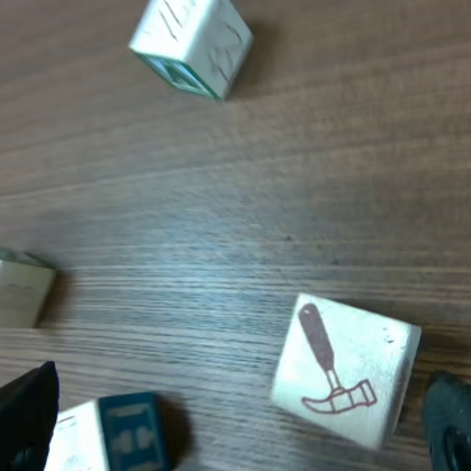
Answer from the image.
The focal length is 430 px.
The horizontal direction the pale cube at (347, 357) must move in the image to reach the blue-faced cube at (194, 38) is left.
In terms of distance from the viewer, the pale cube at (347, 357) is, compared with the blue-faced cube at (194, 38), closer.
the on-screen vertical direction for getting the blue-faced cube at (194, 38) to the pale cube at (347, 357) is down
